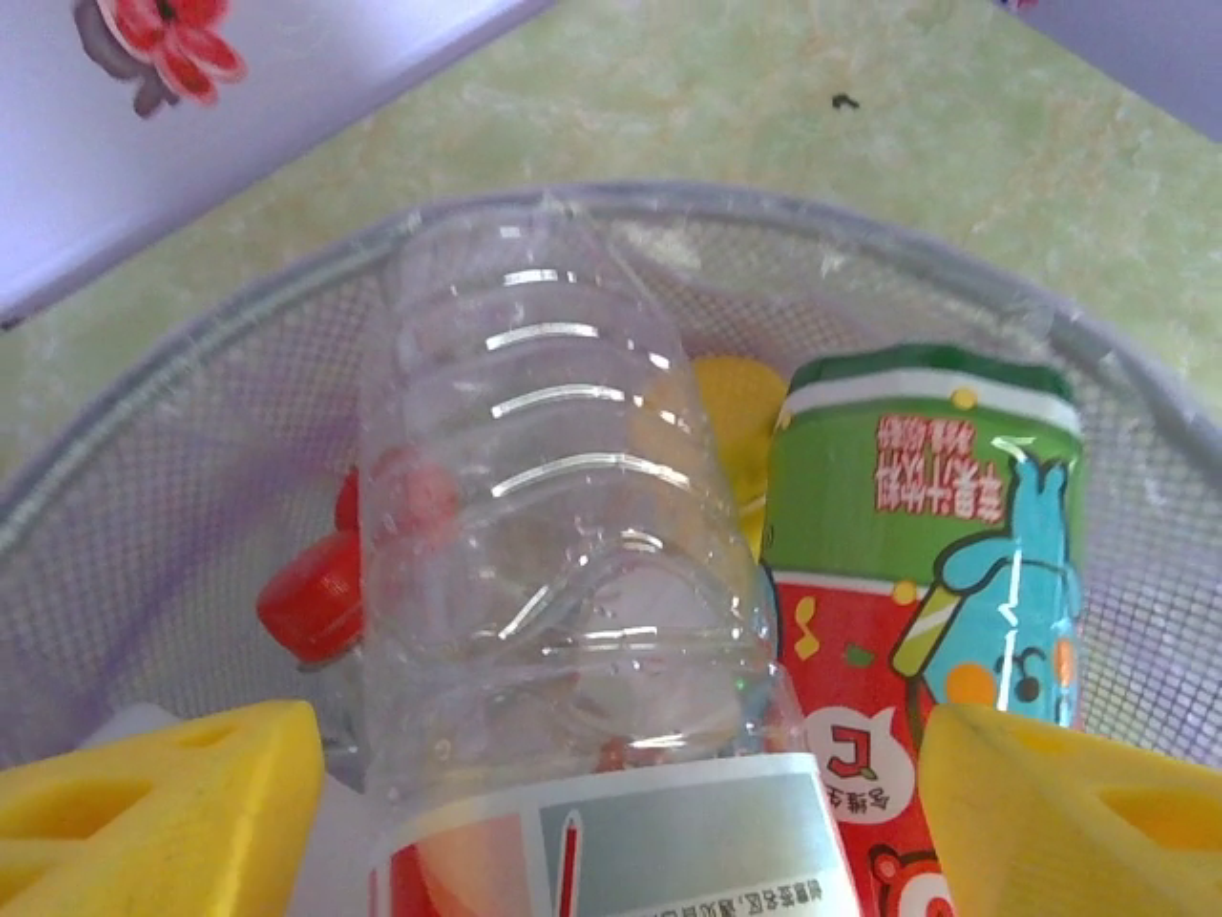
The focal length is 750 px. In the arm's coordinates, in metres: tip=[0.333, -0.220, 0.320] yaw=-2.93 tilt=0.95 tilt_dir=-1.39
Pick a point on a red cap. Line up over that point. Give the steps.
Red cap: at (306, 597)
Going straight down, the gripper lands at: (618, 696)
Gap right in the image ≈ -0.068 m
Gap up in the image ≈ 0.029 m
Image right, in the arm's axes = (cos(yaw), sin(yaw)) = (cos(-2.93), sin(-2.93)) = (-0.978, -0.210)
Image up, in the arm's axes = (-sin(yaw), cos(yaw)) = (0.210, -0.978)
Move = gap right · image right + gap up · image up = -0.068 · (-0.978, -0.210) + 0.029 · (0.210, -0.978) = (0.073, -0.014) m
Goal = tip + move = (0.333, -0.220) + (0.073, -0.014) = (0.406, -0.234) m
Distance to move = √(0.073² + (-0.014)²) = 0.074 m
Lined up already (within 0.02 m)? 0.074 ≥ 0.02, so no
